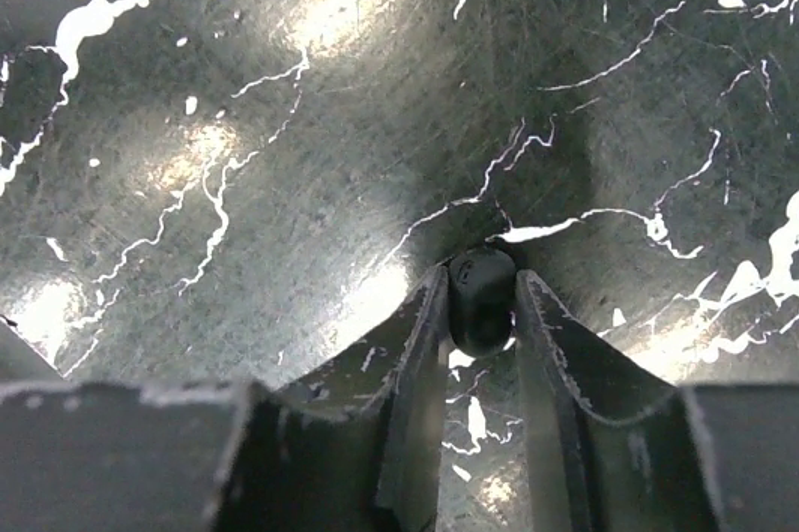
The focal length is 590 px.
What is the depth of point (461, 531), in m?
0.168
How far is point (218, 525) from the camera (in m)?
0.036
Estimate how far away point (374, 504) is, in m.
0.065
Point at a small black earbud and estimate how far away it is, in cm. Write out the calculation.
Location: (481, 295)
Opposite edges: (479, 247), (483, 356)
Size in pixels = √((483 − 479)² + (356 − 247)²) = 109 px
Physical size ≈ 2.7 cm
Distance = focal length × physical size ÷ size in pixels = 590 × 2.7 ÷ 109 = 14.6 cm
